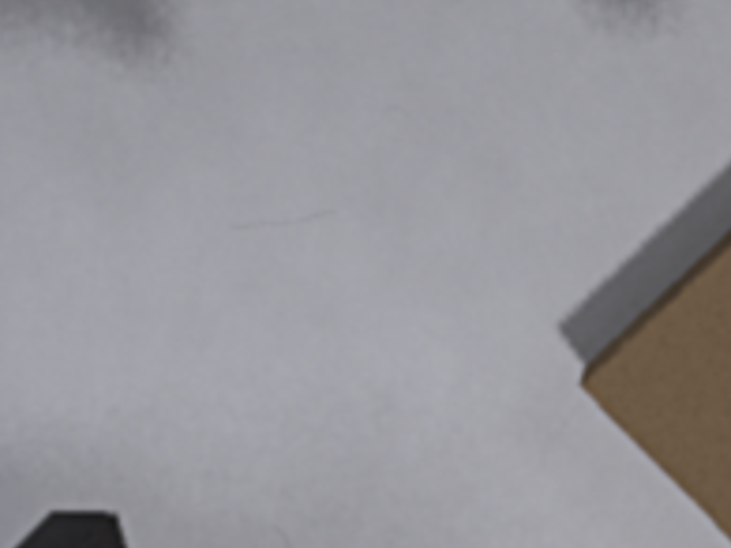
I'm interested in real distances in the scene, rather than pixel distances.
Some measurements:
How much is the distance from the point at (151,200) to the point at (31,504)? Answer: Approx. 11.4 cm
The point at (125,380) — depth? Answer: Approx. 31.8 cm
Say the depth of the point at (31,504). Answer: Approx. 33.4 cm
Estimate the distance that separates the point at (196,5) and the point at (474,298). Answer: Approx. 12.3 cm
Give me the depth of the point at (151,200). Answer: Approx. 30.9 cm
I want to know how far the point at (196,5) is from the camera. Answer: Approx. 29.9 cm
